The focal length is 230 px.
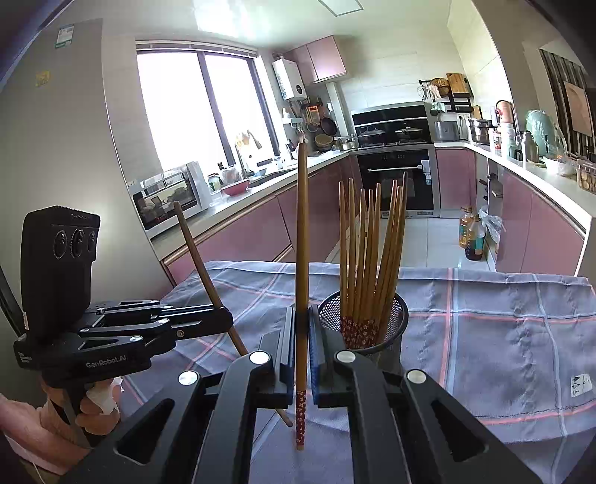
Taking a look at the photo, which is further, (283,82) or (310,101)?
(310,101)

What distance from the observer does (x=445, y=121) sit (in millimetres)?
1648

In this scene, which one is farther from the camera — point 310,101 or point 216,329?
point 310,101

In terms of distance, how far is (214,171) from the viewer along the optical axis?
162.7cm

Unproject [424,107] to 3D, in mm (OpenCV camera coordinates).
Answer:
(1404, -1683, 1863)

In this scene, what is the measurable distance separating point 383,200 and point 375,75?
1.60m

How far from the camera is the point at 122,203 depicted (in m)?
0.48

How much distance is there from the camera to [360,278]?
22.6 cm

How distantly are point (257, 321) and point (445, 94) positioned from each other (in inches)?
114.39

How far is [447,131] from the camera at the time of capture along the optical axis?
1.68m

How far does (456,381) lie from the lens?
0.18 meters

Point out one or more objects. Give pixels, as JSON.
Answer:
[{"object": "mesh holder", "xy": [376, 317]}]

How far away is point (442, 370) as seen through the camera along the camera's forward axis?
0.655 ft

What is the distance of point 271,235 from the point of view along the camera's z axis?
3.942 feet

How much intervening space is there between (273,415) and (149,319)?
17.3cm

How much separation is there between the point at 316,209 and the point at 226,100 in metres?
1.36

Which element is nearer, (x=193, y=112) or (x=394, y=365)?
(x=394, y=365)

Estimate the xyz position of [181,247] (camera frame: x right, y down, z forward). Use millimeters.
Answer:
(-431, -38, 765)
